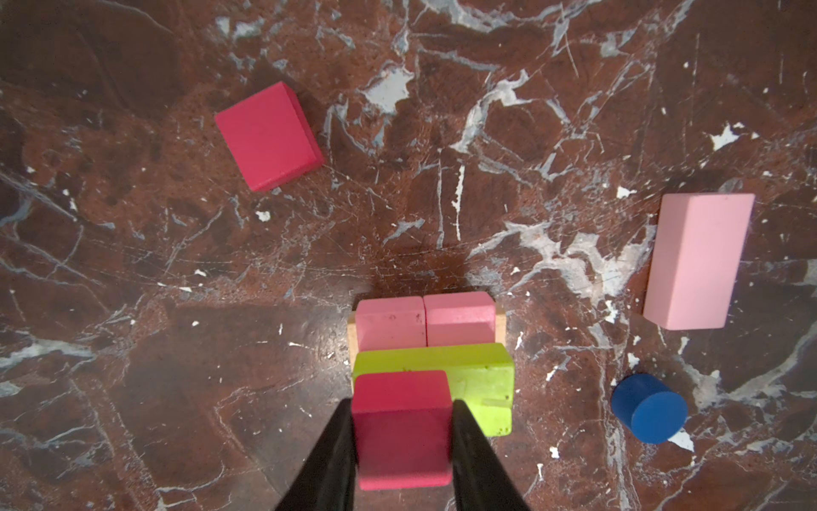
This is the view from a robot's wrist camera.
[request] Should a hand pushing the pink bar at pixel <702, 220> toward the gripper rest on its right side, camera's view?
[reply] yes
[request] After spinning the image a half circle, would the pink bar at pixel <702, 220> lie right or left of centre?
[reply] left
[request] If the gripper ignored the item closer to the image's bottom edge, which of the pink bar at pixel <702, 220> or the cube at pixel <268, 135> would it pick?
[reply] the cube
